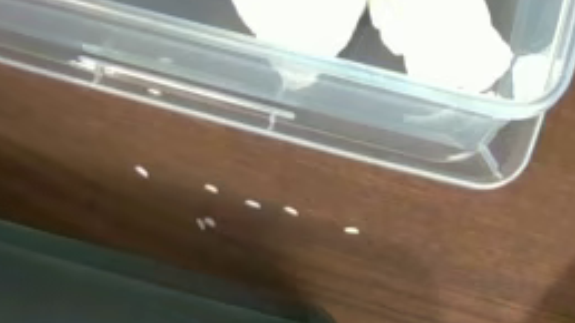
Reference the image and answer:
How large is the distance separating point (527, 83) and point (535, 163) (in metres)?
0.063

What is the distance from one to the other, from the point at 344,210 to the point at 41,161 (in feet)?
0.467

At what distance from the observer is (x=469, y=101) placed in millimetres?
232

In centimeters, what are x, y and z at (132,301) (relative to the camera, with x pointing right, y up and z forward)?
(-6.7, -6.2, 33.0)

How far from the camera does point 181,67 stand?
0.328 meters

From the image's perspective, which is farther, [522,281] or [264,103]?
[264,103]

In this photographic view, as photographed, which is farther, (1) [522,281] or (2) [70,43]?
(2) [70,43]

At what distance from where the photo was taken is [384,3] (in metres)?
0.321

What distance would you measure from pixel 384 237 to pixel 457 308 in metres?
0.045

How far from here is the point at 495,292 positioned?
1.041ft

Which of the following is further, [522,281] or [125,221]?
[125,221]

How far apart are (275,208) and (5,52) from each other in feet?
0.494

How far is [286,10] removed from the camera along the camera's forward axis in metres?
0.326

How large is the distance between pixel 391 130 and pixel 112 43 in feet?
0.421

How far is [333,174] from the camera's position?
33.6cm

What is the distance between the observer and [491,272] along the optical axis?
12.57 inches

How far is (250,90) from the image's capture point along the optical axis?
1.080 ft

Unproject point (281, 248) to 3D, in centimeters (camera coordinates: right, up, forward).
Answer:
(-0.2, -3.9, 33.1)

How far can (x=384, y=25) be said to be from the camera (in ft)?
1.057

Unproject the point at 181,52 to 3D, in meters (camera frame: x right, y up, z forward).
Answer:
(-0.042, 0.044, 0.296)

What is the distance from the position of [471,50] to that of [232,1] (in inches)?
4.34
